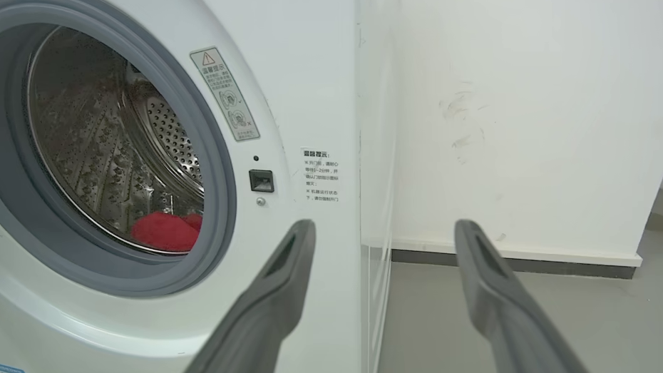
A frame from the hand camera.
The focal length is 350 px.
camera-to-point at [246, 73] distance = 32.1 centimetres
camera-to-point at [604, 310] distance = 78.4 centimetres
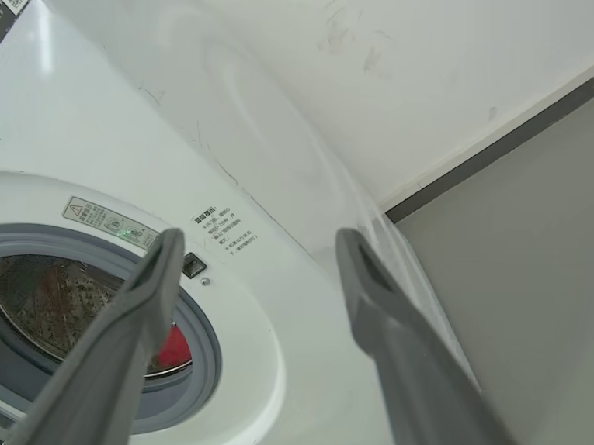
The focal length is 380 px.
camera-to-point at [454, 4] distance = 78.6 centimetres
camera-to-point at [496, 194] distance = 88.3 centimetres
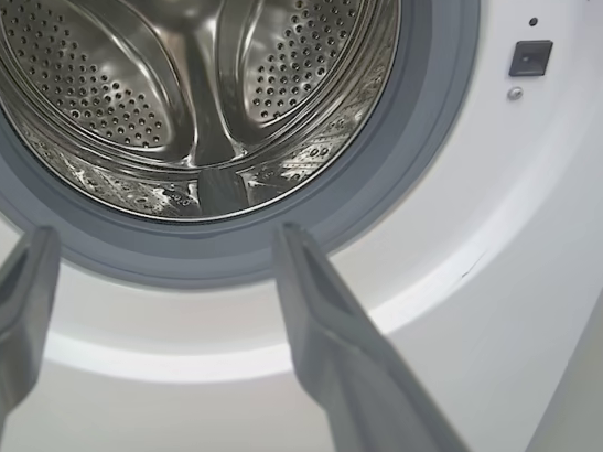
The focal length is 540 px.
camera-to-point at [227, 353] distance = 45.6 centimetres
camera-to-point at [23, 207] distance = 35.1 centimetres
